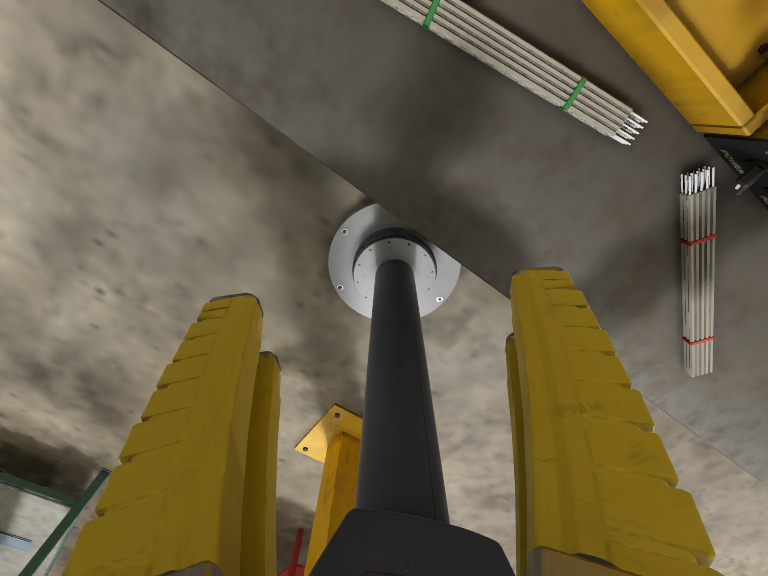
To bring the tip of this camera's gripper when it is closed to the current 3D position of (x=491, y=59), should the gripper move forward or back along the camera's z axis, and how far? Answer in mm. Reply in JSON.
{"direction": "forward", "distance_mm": 224}

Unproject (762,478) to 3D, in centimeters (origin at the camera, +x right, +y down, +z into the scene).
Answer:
(79.4, 40.0, 72.0)

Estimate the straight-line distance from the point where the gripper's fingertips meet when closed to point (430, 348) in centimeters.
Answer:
153.9

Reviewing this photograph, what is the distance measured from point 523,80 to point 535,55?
0.03 metres

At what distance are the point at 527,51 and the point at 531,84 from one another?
3.2 centimetres

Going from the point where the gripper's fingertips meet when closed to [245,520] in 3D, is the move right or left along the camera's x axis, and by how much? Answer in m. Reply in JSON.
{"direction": "left", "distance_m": 0.037}

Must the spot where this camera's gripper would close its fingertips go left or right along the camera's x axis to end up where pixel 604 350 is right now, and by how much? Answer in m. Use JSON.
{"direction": "right", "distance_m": 0.054}

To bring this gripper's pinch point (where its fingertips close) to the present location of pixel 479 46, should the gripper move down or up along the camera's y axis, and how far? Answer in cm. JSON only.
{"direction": "up", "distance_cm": 27.4}

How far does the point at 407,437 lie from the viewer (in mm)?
590

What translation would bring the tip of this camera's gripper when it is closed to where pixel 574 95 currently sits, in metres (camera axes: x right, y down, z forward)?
(0.212, -0.232, 0.238)

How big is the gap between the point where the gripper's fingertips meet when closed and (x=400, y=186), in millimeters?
342

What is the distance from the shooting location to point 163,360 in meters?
1.70

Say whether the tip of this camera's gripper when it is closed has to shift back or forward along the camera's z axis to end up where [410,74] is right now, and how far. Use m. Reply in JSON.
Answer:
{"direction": "forward", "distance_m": 0.248}

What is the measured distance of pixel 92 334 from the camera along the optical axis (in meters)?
1.64

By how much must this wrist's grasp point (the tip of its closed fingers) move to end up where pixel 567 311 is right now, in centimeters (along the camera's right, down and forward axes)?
(5.4, -1.0, -4.3)

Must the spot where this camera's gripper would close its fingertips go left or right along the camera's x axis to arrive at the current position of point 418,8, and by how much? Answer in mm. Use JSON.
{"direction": "right", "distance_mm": 34}

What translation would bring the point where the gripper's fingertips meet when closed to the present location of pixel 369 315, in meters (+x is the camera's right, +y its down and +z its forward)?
(-0.065, 0.104, 1.362)

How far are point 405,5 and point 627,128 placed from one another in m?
0.29

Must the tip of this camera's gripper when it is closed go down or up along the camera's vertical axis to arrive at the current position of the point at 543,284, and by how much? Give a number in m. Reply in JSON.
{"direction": "up", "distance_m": 0.018}

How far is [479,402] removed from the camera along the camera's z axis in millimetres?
1804
